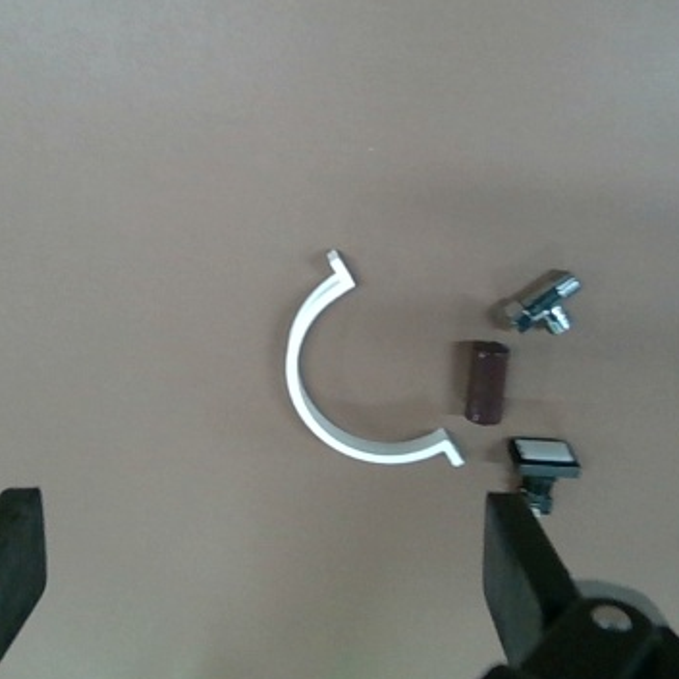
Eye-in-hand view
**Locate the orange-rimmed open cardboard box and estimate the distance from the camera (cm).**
I can't spot any orange-rimmed open cardboard box.

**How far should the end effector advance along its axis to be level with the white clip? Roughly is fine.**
42 cm ahead.

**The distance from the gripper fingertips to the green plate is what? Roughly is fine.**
No green plate in view, so I can't say.

